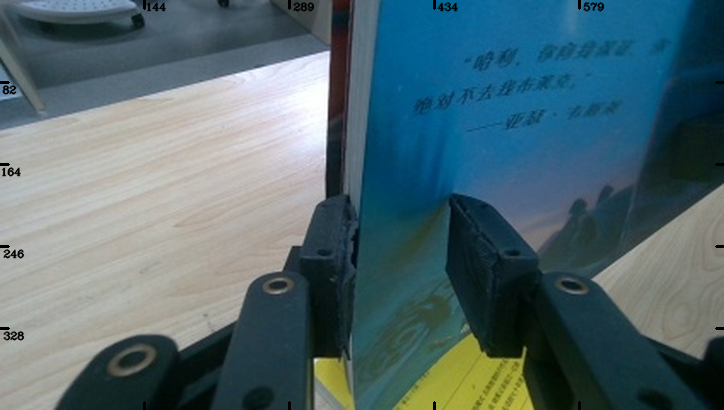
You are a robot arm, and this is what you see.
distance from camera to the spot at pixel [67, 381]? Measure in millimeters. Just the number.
209
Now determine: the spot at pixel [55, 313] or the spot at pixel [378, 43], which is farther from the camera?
spot at pixel [55, 313]
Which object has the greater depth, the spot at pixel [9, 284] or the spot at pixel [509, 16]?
spot at pixel [9, 284]
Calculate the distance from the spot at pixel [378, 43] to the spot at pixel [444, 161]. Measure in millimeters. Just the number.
37
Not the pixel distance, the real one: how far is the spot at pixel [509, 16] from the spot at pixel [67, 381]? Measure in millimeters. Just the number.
277
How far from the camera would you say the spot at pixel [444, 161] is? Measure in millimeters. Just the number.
98
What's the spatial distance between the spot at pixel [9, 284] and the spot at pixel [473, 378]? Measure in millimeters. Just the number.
303
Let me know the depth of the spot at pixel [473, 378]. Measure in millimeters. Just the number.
219
